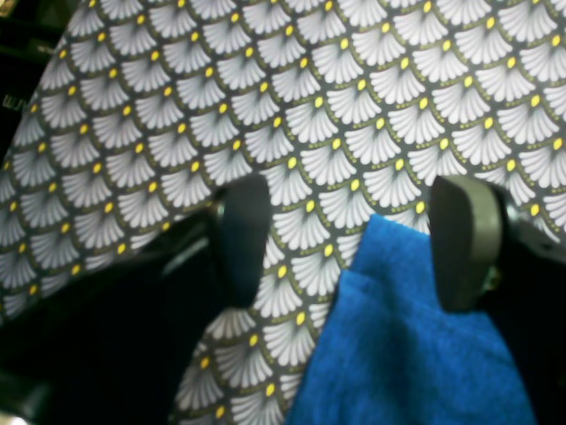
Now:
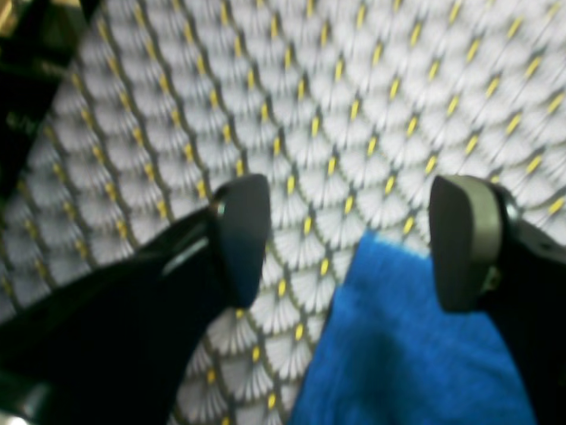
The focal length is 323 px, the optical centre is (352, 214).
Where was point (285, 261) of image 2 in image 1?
[286, 241]
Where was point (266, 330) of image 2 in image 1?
[265, 314]
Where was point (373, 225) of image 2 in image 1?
[383, 203]
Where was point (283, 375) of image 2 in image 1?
[283, 362]
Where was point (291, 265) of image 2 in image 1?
[292, 246]
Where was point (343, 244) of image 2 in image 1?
[350, 223]
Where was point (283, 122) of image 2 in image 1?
[284, 98]
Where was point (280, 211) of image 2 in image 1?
[281, 191]
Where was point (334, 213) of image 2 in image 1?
[339, 193]
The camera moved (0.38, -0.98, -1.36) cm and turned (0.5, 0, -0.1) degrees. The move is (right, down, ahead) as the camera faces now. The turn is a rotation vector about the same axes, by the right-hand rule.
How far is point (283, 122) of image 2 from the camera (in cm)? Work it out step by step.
Same point in image 1: (284, 98)
Lens distortion: small
Without the rotation = (284, 98) rotated by (-0.5, 0, 0.1) degrees = (284, 101)
Parallax in y = 101 - 122 = -21 px
Pixels from centre = 101 - 214 = -113 px
Depth = (focal length * move down - pixels from centre * move ahead) / parallax = (323 * (-0.98) - (-113) * (-1.36)) / (-21) = (-316.54 - 153.68) / (-21) = -470.22 / (-21) = 22.4 cm
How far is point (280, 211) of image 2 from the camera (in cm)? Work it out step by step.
Same point in image 1: (281, 191)
Lens distortion: small
Without the rotation = (281, 191) rotated by (-0.5, 0, 0.1) degrees = (281, 194)
Parallax in y = 194 - 211 = -17 px
Pixels from centre = 194 - 214 = -20 px
Depth = (focal length * move down - pixels from centre * move ahead) / parallax = (323 * (-0.98) - (-20) * (-1.36)) / (-17) = (-316.54 - 27.2) / (-17) = -343.74 / (-17) = 20.2 cm
